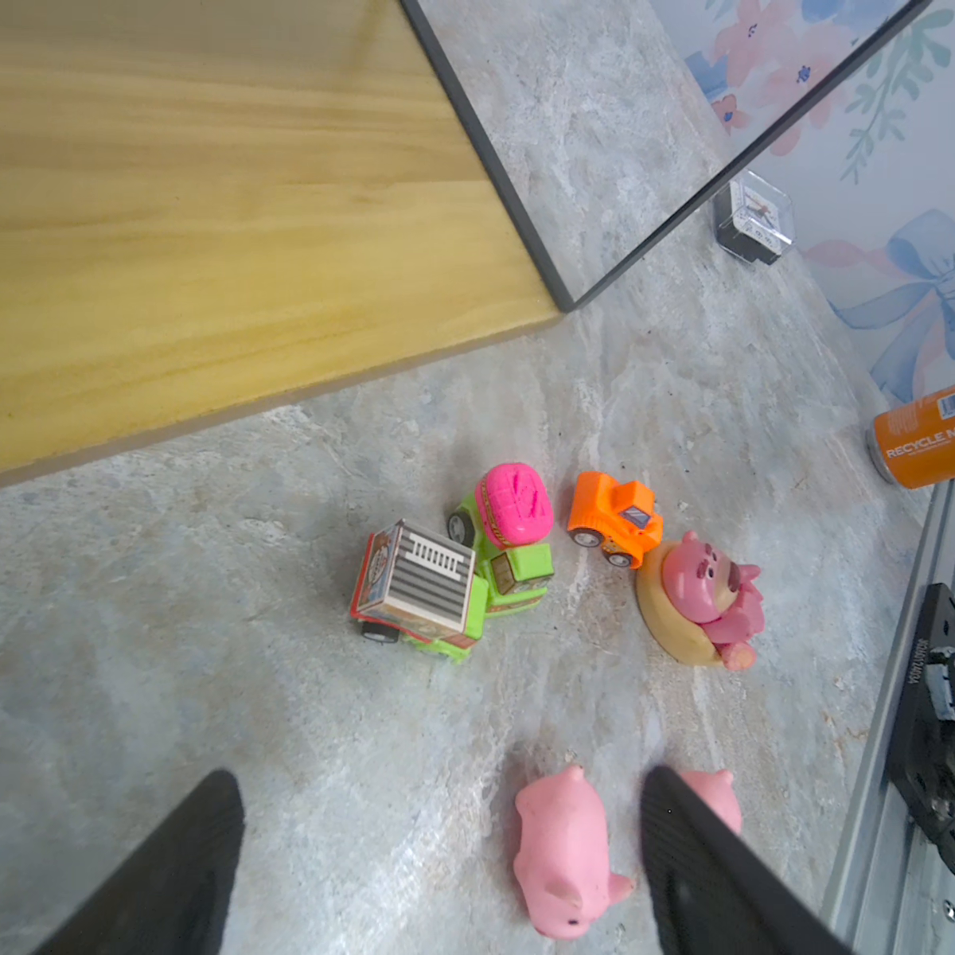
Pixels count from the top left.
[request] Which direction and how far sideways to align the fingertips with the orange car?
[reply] 8.0 cm right
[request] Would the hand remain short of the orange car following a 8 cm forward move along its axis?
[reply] yes
